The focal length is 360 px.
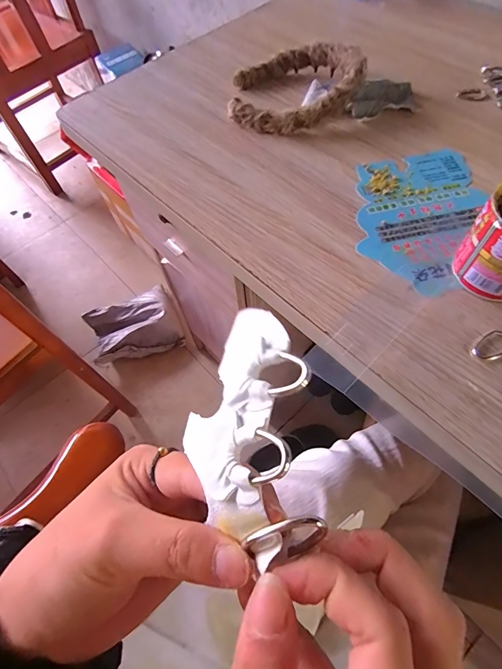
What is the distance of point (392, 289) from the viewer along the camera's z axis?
1.014 feet

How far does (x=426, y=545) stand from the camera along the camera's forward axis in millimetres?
473

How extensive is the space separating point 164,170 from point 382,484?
44.6 centimetres

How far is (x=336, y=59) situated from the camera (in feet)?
1.44

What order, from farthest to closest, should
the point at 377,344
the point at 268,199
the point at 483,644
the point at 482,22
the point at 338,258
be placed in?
1. the point at 483,644
2. the point at 482,22
3. the point at 268,199
4. the point at 338,258
5. the point at 377,344

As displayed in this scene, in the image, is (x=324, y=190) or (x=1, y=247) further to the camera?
(x=1, y=247)

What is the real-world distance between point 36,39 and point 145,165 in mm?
1261

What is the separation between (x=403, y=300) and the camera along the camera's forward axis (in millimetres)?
303

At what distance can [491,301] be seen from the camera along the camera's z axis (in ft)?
0.98

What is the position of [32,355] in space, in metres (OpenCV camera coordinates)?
(-0.384, 0.037, 0.637)

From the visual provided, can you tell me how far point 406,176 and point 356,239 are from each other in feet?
0.34

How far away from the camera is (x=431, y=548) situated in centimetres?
47.4

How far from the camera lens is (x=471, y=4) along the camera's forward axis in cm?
55.4

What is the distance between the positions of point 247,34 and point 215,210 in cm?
36.3

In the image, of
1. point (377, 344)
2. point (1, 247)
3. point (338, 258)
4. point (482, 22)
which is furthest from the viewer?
point (1, 247)

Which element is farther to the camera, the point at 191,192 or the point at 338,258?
the point at 191,192

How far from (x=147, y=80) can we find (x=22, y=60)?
1.20 meters

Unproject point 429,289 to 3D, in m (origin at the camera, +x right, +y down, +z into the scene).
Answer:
(0.152, -0.039, 0.308)

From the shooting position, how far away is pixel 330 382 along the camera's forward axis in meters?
0.27

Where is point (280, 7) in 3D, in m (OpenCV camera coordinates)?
(0.048, -0.533, 0.590)

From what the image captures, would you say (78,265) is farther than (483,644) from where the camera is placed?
Yes

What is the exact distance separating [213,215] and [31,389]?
525mm

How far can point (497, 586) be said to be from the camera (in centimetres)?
57.8
